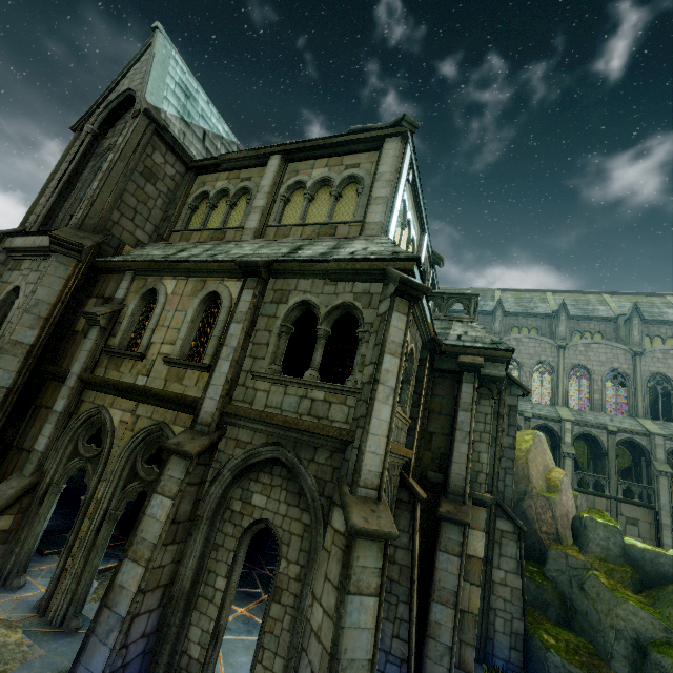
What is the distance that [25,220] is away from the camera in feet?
39.2

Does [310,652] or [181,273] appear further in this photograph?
[181,273]

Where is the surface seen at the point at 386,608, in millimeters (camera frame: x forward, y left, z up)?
(7934, -1178, -6409)

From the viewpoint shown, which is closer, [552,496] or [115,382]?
[115,382]

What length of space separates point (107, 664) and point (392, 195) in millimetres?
11298

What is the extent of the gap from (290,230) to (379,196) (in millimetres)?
2936

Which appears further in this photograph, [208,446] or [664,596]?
[664,596]

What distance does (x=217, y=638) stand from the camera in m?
6.00

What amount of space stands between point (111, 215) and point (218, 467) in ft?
31.2

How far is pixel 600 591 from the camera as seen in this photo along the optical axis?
9164 mm

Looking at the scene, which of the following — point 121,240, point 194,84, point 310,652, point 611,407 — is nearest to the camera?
point 310,652

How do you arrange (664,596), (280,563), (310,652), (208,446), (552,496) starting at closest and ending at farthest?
(310,652)
(280,563)
(208,446)
(664,596)
(552,496)

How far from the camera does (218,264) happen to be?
28.9 feet

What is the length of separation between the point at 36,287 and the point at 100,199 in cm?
343

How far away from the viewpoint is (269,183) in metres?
11.4

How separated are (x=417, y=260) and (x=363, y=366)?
2386mm

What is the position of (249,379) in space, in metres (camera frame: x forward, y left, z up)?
(7.36, 1.90, -0.93)

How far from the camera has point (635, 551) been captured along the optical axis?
980 cm

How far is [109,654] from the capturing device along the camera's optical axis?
17.2 feet

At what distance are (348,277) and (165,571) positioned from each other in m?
6.60

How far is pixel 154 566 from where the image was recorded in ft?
19.2

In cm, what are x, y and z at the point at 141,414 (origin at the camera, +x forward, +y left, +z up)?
(807, 468, -188)

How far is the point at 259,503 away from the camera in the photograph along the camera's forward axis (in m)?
6.57
